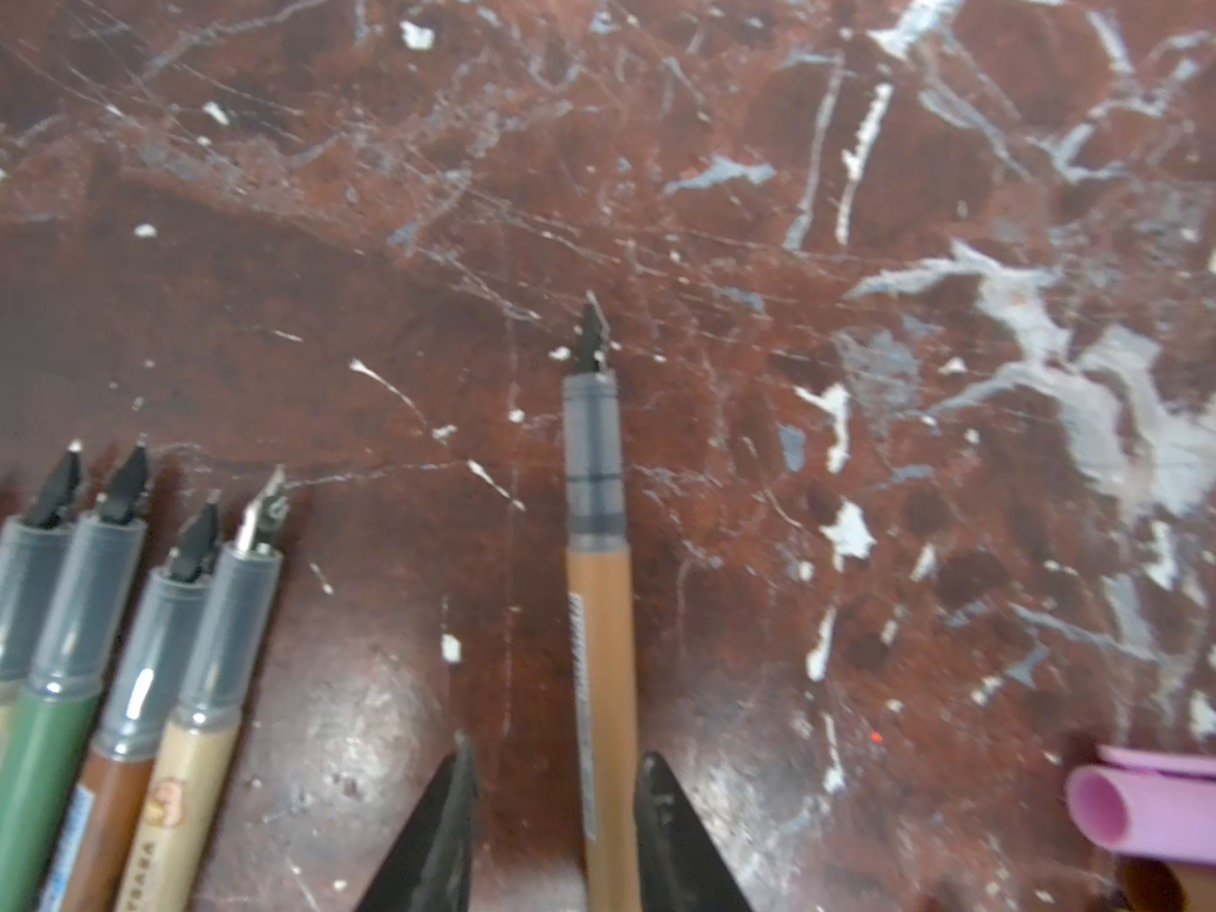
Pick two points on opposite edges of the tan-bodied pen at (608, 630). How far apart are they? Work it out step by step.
Physical size ≈ 1.1 cm
Endpoints: (571, 632), (633, 629)
Size in the image = √((633 − 571)² + (632 − 629)²) = 62 px
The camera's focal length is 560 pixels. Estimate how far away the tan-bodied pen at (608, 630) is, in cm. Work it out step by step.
Depth = focal length × physical size ÷ size in the image = 560 × 1.1 ÷ 62 = 9.9 cm
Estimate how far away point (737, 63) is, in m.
0.11
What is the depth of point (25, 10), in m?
0.11
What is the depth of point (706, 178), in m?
0.11
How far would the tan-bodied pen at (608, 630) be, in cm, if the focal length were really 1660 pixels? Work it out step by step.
Depth = focal length × physical size ÷ size in the image = 1660 × 1.1 ÷ 62 = 29.5 cm
